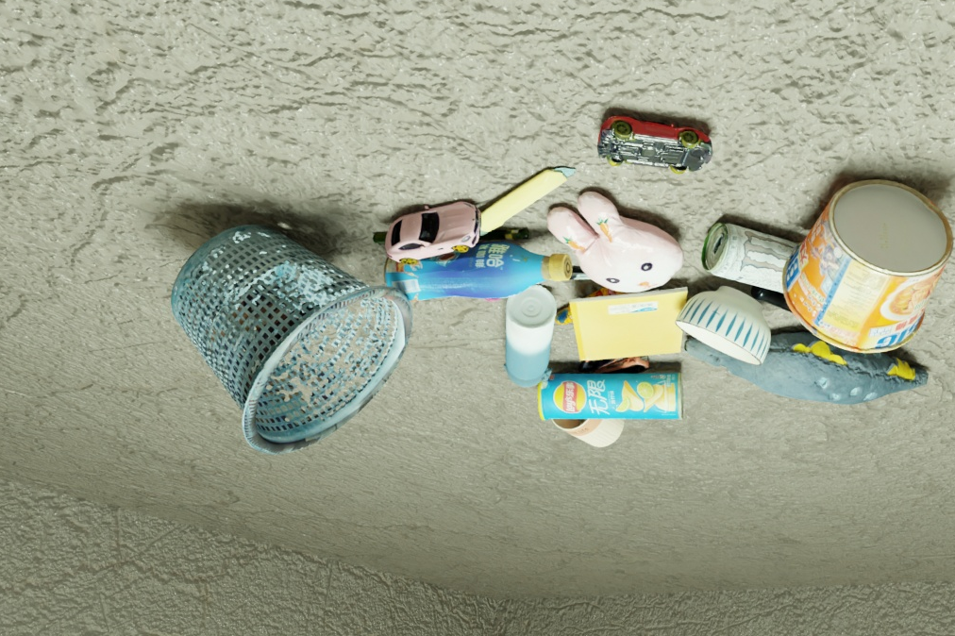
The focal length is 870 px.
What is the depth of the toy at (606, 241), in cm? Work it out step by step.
Edge pixels: (549, 209), (670, 280)
True size across the view ≈ 15.3 cm
Apparent size = sqrt((670 - 549)^2 + (280 - 209)^2) = 140 px
Depth = focal length * true size / apparent size = 870 * 15.3 / 140 = 95.1 cm
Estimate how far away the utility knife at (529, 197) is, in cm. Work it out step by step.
Edge pixels: (479, 232), (573, 167)
True size across the view ≈ 12.1 cm
Apparent size = sqrt((573 - 479)^2 + (232 - 167)^2) = 114 px
Depth = focal length * true size / apparent size = 870 * 12.1 / 114 = 92.3 cm
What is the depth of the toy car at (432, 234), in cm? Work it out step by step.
Edge pixels: (384, 241), (480, 222)
True size across the view ≈ 10.6 cm
Apparent size = sqrt((480 - 384)^2 + (241 - 222)^2) = 98 px
Depth = focal length * true size / apparent size = 870 * 10.6 / 98 = 94.1 cm
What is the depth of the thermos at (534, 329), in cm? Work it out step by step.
Edge pixels: (531, 286), (531, 386)
True size across the view ≈ 13.6 cm
Apparent size = 386 - 286 = 100 px
Depth = focal length * true size / apparent size = 870 * 13.6 / 100 = 118.3 cm
